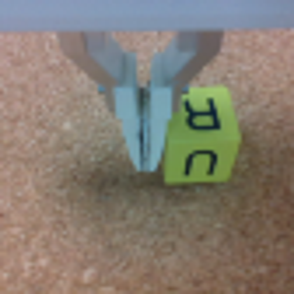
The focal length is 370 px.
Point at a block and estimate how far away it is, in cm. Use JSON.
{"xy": [204, 138], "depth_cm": 16.1}
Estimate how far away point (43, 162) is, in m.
0.220
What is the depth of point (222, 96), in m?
0.173
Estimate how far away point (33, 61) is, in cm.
27.7
